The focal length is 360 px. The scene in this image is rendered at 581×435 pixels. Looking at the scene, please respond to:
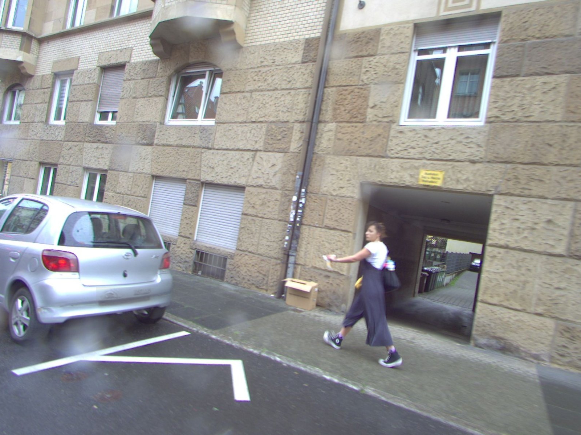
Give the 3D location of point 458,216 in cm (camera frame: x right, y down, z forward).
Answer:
(437, -3, 927)

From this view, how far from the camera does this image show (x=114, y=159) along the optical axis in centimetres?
1071

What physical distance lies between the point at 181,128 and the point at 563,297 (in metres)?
8.59

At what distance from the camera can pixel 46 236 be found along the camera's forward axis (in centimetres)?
365

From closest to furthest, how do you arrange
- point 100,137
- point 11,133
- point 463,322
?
1. point 463,322
2. point 100,137
3. point 11,133

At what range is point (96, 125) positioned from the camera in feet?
38.5

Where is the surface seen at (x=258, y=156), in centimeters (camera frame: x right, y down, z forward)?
(-70, -130, 793)

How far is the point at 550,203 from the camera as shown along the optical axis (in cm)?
508

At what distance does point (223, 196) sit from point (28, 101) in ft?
35.4

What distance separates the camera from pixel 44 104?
1329 cm

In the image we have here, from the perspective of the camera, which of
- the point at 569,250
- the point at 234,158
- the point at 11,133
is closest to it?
the point at 569,250

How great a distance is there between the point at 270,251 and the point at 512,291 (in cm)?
435

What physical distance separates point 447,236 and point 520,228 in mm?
9605

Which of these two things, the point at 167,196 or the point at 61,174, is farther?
the point at 61,174

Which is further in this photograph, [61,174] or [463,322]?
[61,174]

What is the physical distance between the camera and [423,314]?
34.3ft

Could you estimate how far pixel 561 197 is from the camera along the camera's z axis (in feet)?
16.5

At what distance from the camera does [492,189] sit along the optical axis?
5485mm

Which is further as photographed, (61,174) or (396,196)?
(61,174)

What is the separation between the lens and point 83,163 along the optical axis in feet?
37.9

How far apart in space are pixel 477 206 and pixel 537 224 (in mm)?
1956

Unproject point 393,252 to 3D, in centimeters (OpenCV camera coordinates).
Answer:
(130, 43, 450)

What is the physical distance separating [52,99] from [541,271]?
1552cm
